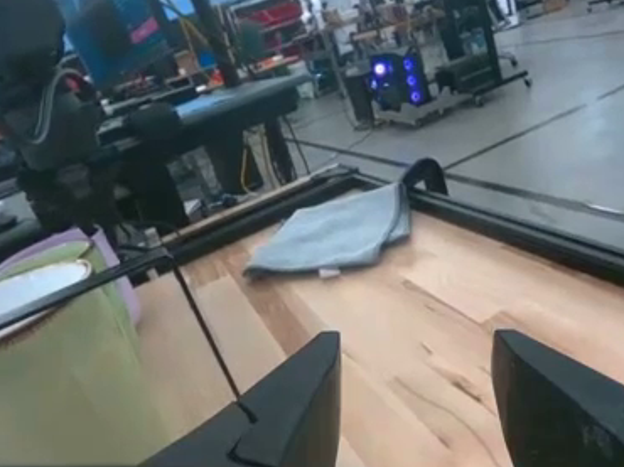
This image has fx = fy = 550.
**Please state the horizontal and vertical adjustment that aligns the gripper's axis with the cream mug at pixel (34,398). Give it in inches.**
5.6 inches left / 2.9 inches down

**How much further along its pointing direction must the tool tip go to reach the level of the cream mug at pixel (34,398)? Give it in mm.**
About 88 millimeters

